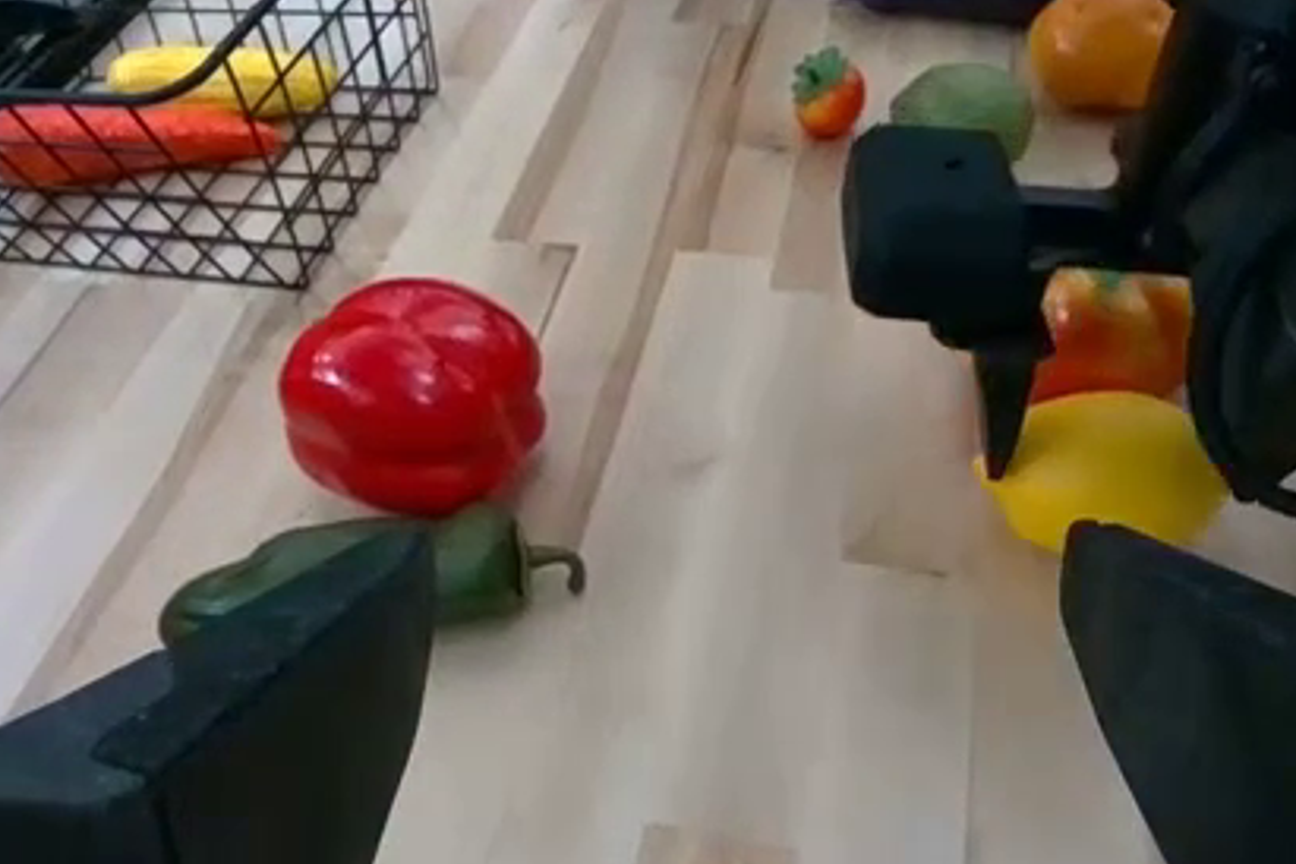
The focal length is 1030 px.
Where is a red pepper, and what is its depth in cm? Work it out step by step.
Position in the image: (411, 373)
Edge pixels: (284, 411), (538, 385)
Span in pixels = √((538 - 284)² + (411 - 385)²) = 255 px
Real span ≈ 8.3 cm
Depth = focal length × real span / span in pixels = 1030 × 8.3 / 255 = 33.5 cm
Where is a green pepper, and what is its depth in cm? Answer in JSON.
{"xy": [487, 562], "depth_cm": 32.0}
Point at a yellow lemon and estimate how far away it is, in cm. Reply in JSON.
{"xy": [1111, 465], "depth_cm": 29.5}
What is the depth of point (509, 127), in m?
0.52
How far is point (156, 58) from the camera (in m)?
0.53
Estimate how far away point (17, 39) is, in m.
0.62
